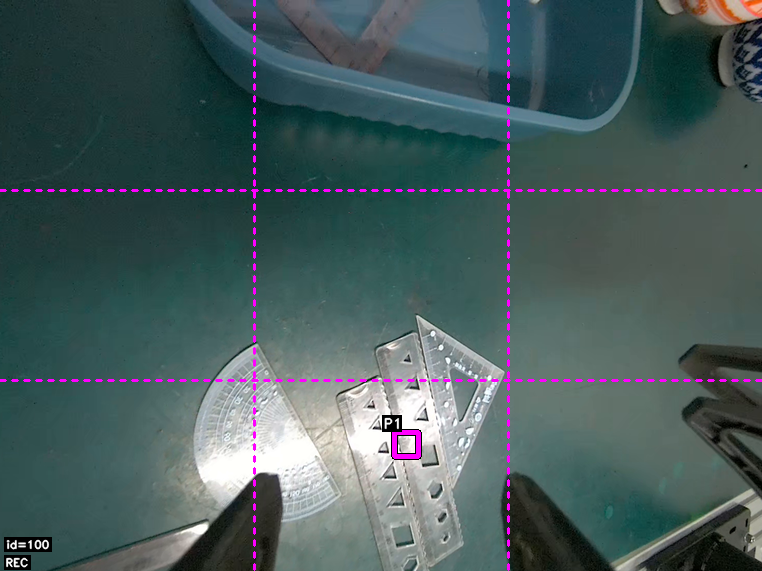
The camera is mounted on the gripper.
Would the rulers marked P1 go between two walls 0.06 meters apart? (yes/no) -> yes
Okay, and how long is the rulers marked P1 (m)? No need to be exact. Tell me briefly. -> About 0.16 meters, I think.
